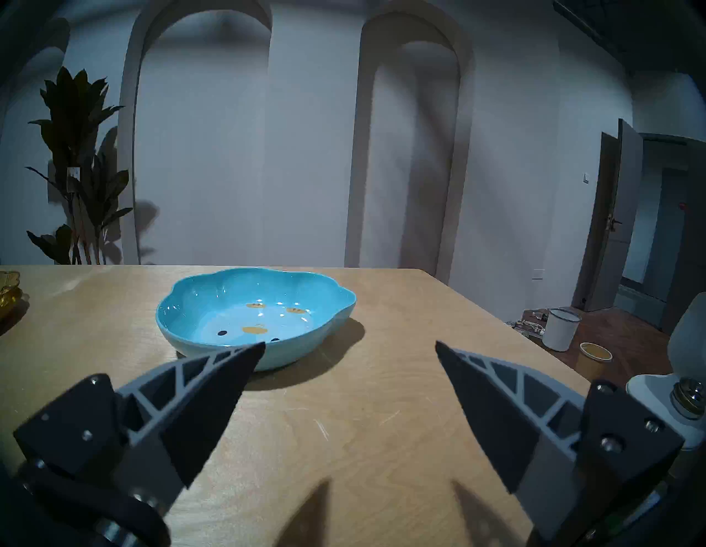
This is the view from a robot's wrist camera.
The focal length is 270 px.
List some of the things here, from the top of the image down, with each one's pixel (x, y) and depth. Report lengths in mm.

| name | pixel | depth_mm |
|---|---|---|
| blue ceramic bowl | [293, 312] | 392 |
| white trash bin | [561, 327] | 1679 |
| brown paper bucket | [593, 359] | 1264 |

